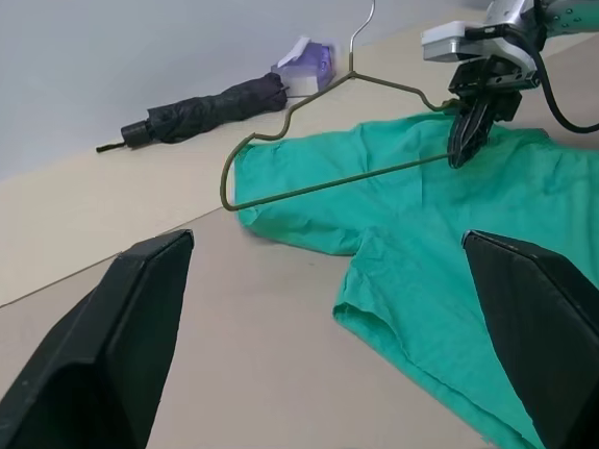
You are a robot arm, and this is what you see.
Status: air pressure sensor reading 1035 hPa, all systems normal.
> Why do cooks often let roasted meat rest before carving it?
Resting lets the juices settle back into the meat, so fewer run out when it is cut.
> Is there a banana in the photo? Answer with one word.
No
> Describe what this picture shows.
A robot gripper holds a clothes hanger over a green garment laid on a beige surface, with a folded black umbrella and a purple and white packet behind it.
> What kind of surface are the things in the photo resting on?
They are resting on a plain, light beige surface next to a pale wall.
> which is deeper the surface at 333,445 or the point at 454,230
The point at 454,230
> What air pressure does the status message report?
The status message reports an air pressure of 1035 hPa.
